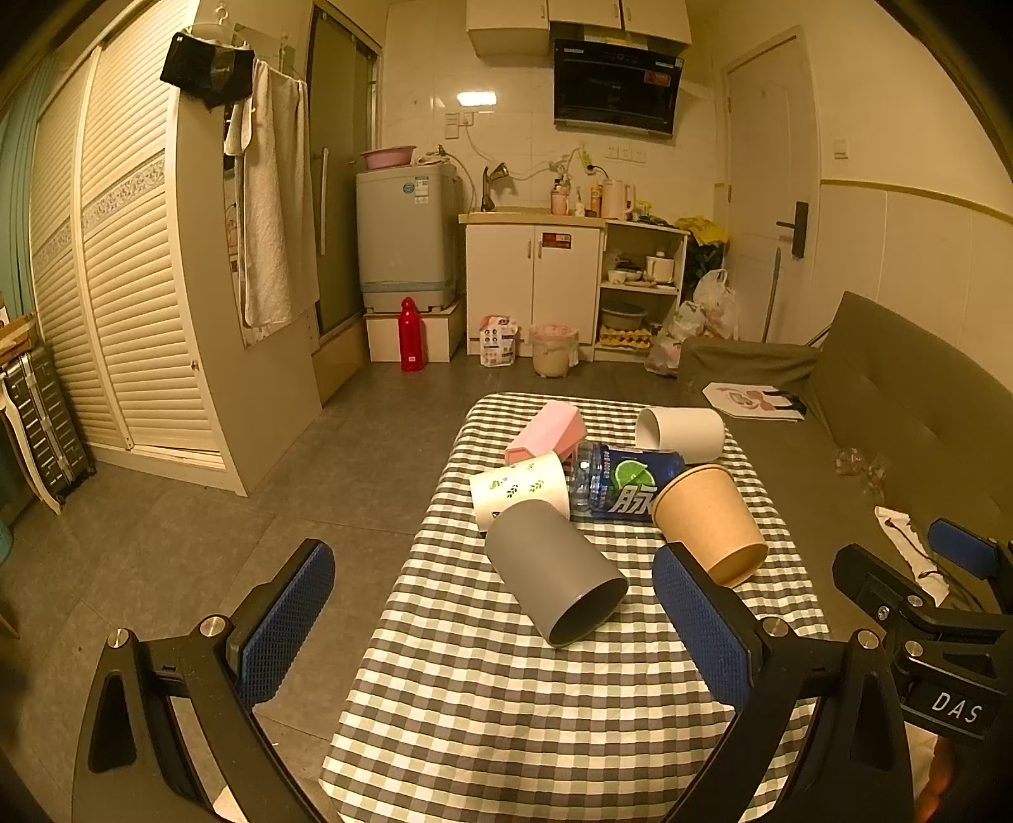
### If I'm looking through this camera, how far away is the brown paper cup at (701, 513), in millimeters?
About 280 mm.

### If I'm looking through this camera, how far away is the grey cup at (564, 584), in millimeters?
About 234 mm.

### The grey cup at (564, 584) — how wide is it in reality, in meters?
About 0.065 m.

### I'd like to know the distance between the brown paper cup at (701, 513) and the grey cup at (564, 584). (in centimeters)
About 13.6 cm.

